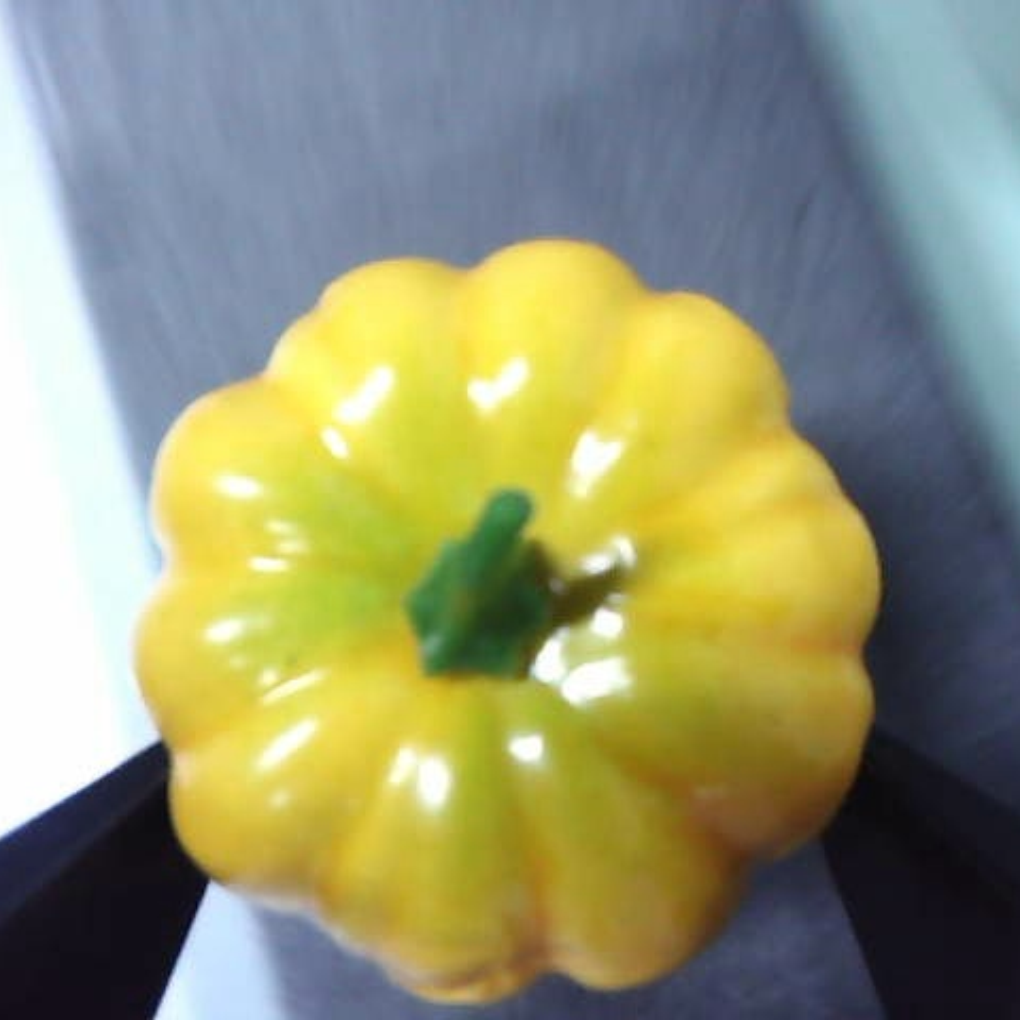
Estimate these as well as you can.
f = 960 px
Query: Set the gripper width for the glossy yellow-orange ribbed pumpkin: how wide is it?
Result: 76 millimetres
